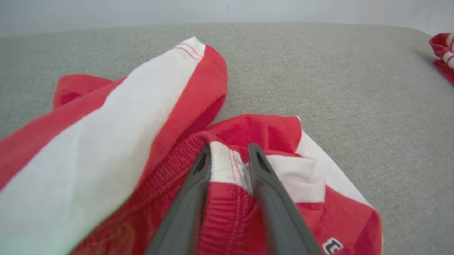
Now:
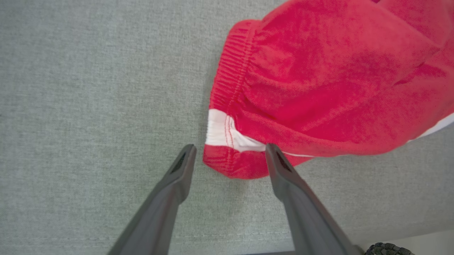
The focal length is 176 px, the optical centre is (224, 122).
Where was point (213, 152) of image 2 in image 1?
moved
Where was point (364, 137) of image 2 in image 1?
out of view
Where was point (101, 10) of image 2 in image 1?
out of view
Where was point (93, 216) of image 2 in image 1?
out of view
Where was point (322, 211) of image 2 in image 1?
on the gripper
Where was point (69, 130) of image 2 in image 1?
out of view
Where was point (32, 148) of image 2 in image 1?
out of view
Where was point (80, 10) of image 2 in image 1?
out of view
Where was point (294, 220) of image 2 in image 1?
on the gripper
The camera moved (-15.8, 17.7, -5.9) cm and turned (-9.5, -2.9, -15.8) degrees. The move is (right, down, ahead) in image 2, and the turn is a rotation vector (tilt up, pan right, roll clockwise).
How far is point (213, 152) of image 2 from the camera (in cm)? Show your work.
Same point in image 1: it moved, so can't triangulate
Depth: about 10.5 cm
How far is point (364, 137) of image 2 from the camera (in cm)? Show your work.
Same point in image 1: out of view, so can't triangulate
Depth: about 11.3 cm
